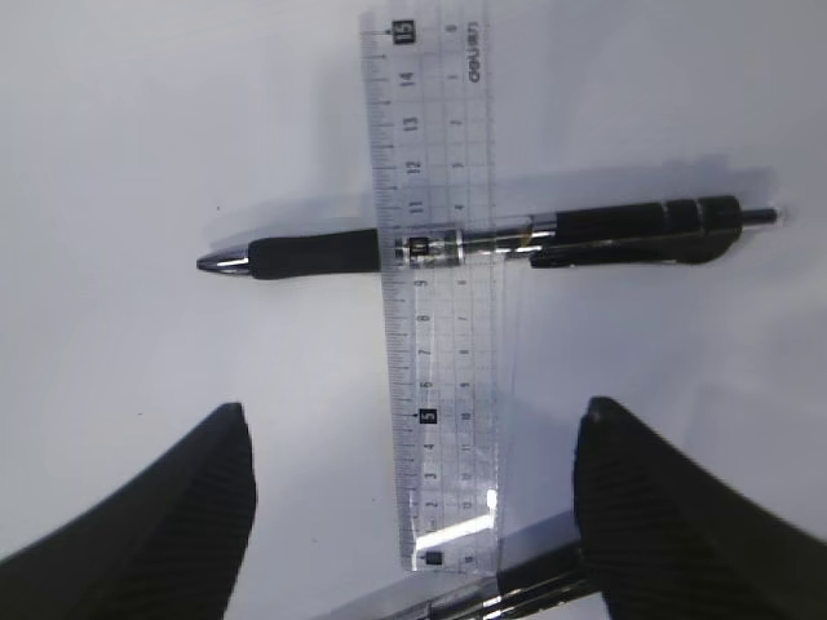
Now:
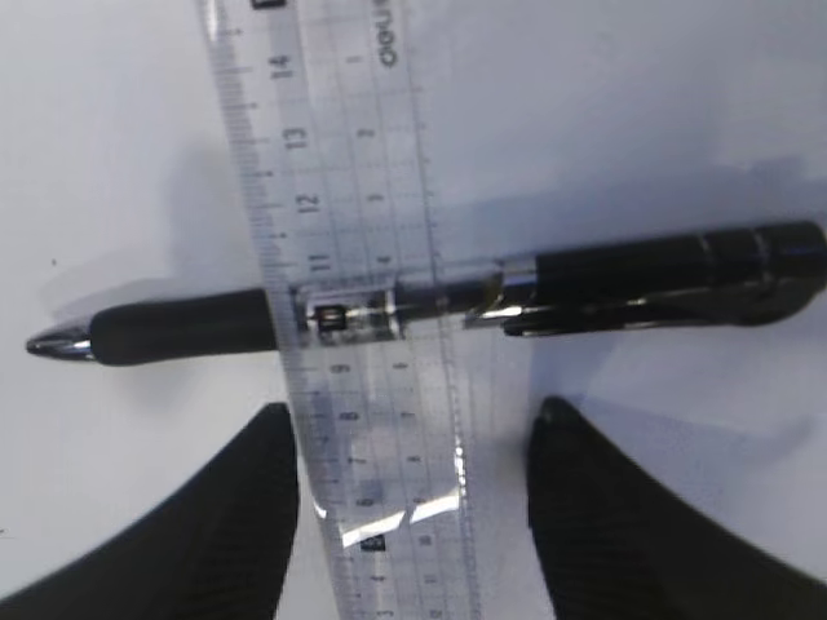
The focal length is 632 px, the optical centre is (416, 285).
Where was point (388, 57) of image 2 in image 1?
[474, 76]
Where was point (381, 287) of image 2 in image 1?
[454, 227]
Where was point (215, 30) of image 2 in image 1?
[368, 55]
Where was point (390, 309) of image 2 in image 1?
[459, 242]
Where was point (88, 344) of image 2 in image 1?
[247, 262]
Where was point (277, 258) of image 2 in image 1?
[388, 203]
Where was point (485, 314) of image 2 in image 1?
[520, 249]
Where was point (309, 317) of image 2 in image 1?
[404, 245]
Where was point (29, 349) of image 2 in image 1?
[198, 266]
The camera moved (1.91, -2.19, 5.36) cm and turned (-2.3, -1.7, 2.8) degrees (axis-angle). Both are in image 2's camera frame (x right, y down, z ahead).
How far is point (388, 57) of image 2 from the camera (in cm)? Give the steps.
Match in image 1: (474, 76)
Lens distortion: small
Without the rotation = (474, 76) rotated by (2.3, 1.7, -2.8) degrees = (483, 44)
Parallax in x = 483 - 388 = 95 px
Pixels from centre = 483 - 416 = 67 px
Depth = (focal length * move right - pixels from centre * move ahead) / parallax = (632 * 1.91 - 67 * 5.36) / 95 = (1207.12 - 359.12) / 95 = 848 / 95 = 8.9 cm
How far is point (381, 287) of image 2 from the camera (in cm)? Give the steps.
Match in image 1: (454, 227)
Lens distortion: small
Without the rotation = (454, 227) rotated by (2.3, 1.7, -2.8) degrees = (470, 199)
Parallax in x = 470 - 381 = 89 px
Pixels from centre = 470 - 416 = 54 px
Depth = (focal length * move right - pixels from centre * move ahead) / parallax = (632 * 1.91 - 54 * 5.36) / 89 = (1207.12 - 289.44) / 89 = 917.68 / 89 = 10.3 cm
